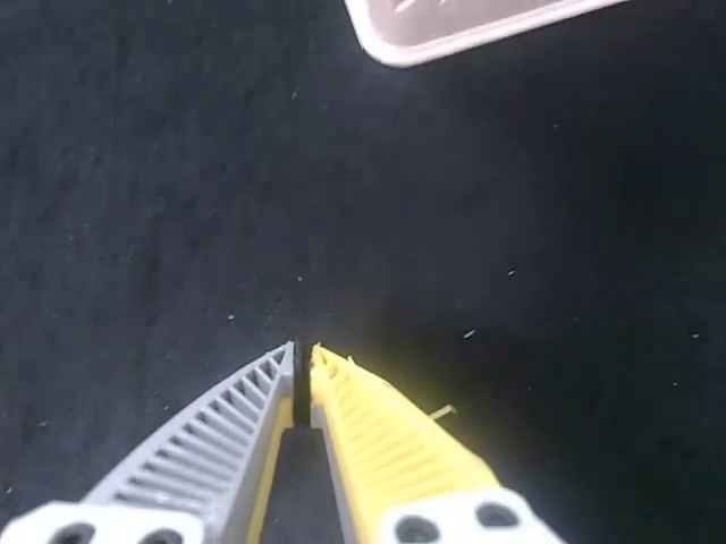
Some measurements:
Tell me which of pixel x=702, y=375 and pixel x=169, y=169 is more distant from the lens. Pixel x=169, y=169
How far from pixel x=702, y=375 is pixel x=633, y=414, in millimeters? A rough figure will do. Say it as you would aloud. Twenty-seven millimetres
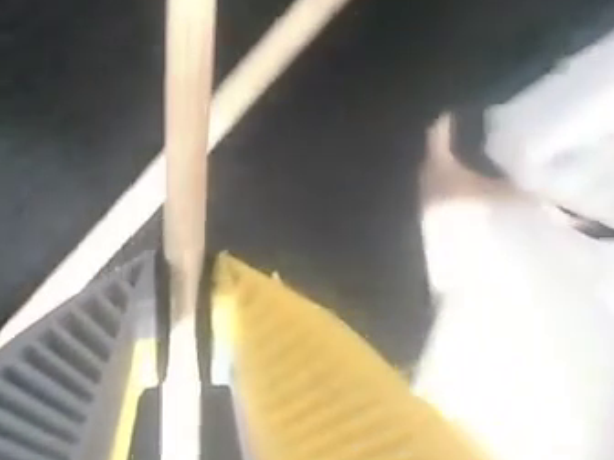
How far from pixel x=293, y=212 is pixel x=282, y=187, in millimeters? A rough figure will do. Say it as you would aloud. Six millimetres
